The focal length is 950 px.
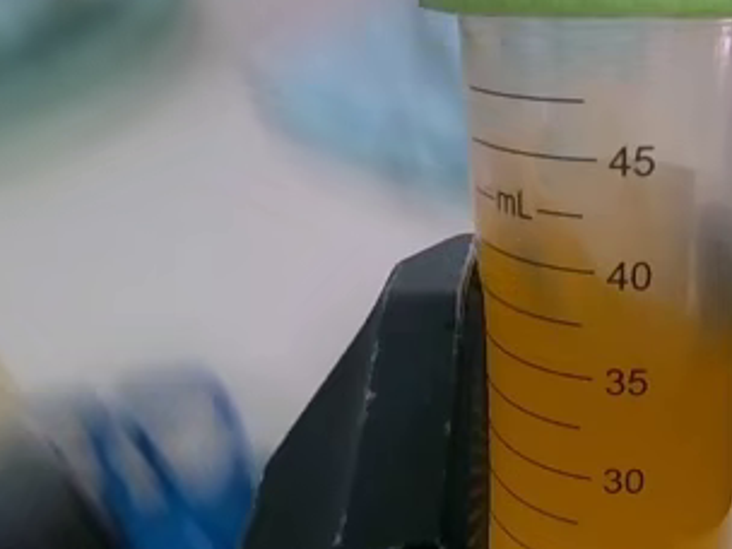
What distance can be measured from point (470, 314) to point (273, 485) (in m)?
0.023

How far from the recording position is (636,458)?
8.1 centimetres

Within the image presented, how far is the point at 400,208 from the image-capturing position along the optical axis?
0.359m

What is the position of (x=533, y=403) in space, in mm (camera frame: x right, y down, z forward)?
(15, 11, 83)

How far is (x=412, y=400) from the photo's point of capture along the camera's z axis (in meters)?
0.069

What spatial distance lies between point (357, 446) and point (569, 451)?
25 mm

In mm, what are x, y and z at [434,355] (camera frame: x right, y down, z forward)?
(5, 6, 73)

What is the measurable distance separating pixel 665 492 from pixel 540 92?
3.8 cm

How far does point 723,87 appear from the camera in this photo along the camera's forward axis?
0.225ft

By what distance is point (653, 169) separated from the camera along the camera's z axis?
2.77 inches

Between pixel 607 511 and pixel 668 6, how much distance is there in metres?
0.045

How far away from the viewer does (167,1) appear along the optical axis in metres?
0.478

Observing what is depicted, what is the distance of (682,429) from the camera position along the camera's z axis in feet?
0.264

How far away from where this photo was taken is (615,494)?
8.3cm

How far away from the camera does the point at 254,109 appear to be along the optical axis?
43.7cm

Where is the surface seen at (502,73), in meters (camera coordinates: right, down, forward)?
(0.011, -0.016, 0.074)
